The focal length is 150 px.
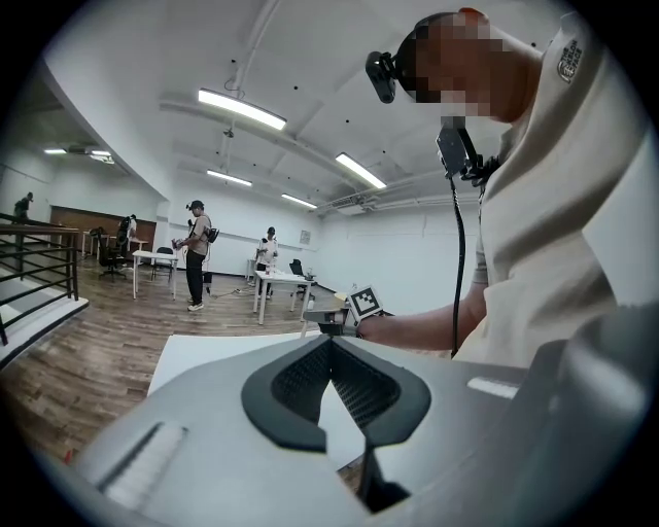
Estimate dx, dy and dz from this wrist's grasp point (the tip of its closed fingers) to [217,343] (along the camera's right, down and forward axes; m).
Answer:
(-0.454, 0.278, 0.393)

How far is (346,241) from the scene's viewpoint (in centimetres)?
527.1

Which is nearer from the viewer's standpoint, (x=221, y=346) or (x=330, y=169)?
(x=221, y=346)

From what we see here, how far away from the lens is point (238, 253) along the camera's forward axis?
4909 millimetres

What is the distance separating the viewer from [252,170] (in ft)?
12.301

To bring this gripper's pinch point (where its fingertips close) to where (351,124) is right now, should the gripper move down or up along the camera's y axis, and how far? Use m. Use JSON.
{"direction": "up", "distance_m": 2.519}

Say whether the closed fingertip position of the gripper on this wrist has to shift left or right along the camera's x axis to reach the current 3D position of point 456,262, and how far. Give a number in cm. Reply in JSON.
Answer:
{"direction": "right", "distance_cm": 258.5}

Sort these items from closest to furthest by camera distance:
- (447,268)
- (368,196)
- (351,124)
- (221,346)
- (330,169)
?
(221,346), (351,124), (447,268), (330,169), (368,196)

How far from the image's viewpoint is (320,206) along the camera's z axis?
16.648 feet

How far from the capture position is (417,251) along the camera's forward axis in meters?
3.342

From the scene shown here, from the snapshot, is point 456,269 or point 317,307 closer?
point 456,269

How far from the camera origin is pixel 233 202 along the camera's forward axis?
453.1cm

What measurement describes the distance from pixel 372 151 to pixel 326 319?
11.874 ft

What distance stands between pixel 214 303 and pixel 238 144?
138.09 inches

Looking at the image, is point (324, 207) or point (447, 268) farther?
point (324, 207)

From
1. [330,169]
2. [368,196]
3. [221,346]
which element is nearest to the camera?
[221,346]

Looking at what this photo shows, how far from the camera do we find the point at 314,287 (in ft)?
18.569

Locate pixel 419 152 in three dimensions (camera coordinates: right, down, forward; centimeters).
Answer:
(185.2, -221.6, 252.8)

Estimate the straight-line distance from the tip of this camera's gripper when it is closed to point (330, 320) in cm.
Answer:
26.4

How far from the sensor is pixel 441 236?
9.662 ft

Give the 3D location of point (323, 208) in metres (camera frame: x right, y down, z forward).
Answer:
(-0.183, -1.921, 5.484)

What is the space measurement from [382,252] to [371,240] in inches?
22.30

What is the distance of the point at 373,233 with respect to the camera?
4424 mm

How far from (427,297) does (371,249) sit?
2031 mm

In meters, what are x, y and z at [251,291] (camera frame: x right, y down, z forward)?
(-1.971, 0.790, 3.698)

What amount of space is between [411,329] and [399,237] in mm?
3902

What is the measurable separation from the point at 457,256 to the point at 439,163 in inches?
80.59
